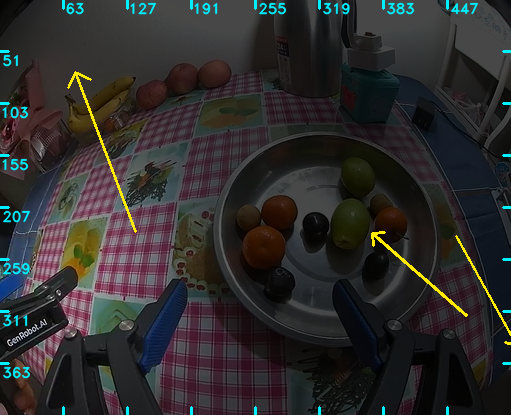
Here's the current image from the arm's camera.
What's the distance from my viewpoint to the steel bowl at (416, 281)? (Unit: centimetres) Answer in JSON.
{"value_cm": 15.2}
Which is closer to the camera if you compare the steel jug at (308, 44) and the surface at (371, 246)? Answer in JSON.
{"value": "surface at (371, 246)"}
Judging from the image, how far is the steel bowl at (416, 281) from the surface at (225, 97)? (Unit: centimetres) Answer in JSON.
{"value_cm": 43.5}
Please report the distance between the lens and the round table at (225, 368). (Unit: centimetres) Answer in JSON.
{"value_cm": 15.1}
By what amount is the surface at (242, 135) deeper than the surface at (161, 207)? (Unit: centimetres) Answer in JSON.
{"value_cm": 4.9}
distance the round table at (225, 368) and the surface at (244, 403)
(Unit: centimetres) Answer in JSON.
{"value_cm": 3.9}
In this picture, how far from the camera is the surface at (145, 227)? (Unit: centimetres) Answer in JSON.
{"value_cm": 25.4}
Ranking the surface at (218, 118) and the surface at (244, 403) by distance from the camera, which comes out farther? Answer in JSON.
{"value": "surface at (218, 118)"}
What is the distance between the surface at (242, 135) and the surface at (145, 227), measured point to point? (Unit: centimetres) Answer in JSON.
{"value_cm": 19.4}
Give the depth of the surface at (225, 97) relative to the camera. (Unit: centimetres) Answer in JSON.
{"value_cm": 39.3}
